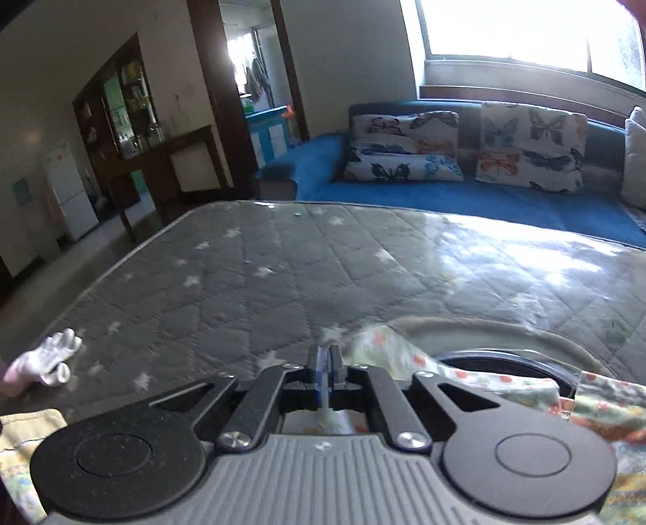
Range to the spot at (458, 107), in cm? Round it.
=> That's 130 cm.
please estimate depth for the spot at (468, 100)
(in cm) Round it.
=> 135 cm.
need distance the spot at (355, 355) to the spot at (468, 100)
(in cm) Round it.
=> They're about 178 cm apart.
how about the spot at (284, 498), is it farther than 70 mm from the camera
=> no
